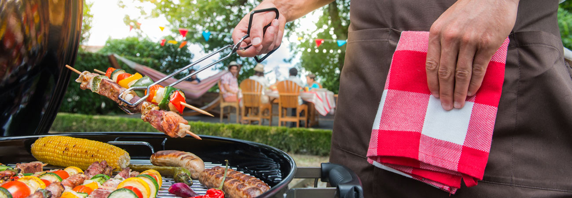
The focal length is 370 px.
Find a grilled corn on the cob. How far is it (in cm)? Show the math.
Pixel: (78, 152)
Edges: (31, 148), (129, 157)
Size in the image = √((129 − 31)² + (157 − 148)²) = 98 px
Real size ≈ 17.6 cm
Distance from the camera = focal length × real size / size in the image = 370 × 17.6 / 98 = 66.4 cm
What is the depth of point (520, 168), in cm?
53.7
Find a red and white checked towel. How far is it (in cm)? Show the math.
Pixel: (434, 126)
Edges: (417, 31), (447, 191)
Size in the image = √((447 − 417)² + (191 − 31)²) = 163 px
Real size ≈ 23.7 cm
Distance from the camera = focal length × real size / size in the image = 370 × 23.7 / 163 = 53.8 cm
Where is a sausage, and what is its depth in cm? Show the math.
Pixel: (243, 178)
Edges: (213, 167), (269, 188)
Size in the image = √((269 − 213)² + (188 − 167)²) = 60 px
Real size ≈ 9.6 cm
Distance from the camera = focal length × real size / size in the image = 370 × 9.6 / 60 = 59.2 cm
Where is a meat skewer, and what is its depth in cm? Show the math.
Pixel: (144, 107)
Edges: (66, 66), (199, 138)
Size in the image = √((199 − 66)² + (138 − 66)²) = 151 px
Real size ≈ 24.1 cm
Distance from the camera = focal length × real size / size in the image = 370 × 24.1 / 151 = 59.1 cm
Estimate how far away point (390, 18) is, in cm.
63.0
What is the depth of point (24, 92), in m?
0.652
